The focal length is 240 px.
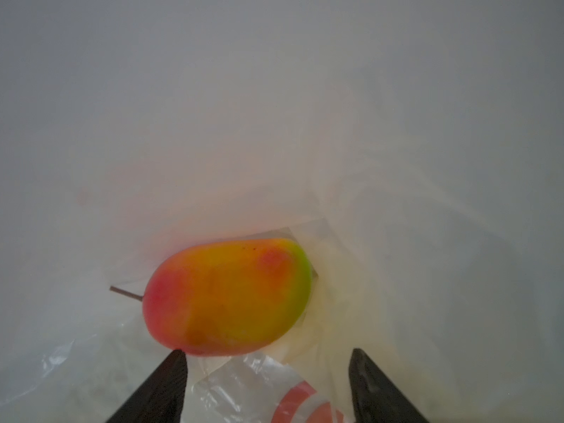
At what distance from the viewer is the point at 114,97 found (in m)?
0.166

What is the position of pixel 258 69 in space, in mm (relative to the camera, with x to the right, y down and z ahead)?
(-17, -89, 164)

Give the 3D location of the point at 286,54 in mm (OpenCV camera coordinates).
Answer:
(2, -98, 165)

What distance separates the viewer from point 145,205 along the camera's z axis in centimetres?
15.4

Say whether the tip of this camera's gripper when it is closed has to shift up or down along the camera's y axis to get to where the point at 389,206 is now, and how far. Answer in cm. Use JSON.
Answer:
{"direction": "up", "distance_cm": 5.7}

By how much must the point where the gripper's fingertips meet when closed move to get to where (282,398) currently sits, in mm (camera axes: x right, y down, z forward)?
(7, 43, 37)

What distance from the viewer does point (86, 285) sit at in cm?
14.8

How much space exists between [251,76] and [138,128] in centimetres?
8.6

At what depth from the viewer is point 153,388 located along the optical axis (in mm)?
67

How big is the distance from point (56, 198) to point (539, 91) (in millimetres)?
313

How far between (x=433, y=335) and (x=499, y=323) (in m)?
0.034

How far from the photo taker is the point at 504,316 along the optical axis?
13.4cm

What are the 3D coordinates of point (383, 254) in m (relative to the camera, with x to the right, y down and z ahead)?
(0.058, 0.024, 0.142)

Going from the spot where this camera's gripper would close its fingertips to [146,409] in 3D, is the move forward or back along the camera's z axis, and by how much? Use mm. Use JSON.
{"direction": "back", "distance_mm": 33}

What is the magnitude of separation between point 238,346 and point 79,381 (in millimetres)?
122

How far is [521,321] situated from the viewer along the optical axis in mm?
133

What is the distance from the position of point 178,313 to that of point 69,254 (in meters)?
0.108

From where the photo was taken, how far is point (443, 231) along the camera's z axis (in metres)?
0.143

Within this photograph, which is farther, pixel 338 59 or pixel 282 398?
pixel 338 59

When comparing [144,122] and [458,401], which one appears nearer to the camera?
[458,401]

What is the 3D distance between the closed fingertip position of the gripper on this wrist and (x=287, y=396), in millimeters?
57

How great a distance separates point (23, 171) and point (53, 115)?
0.147ft

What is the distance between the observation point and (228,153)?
15.8cm

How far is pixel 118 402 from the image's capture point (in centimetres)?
13.7

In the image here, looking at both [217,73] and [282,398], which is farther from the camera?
[217,73]
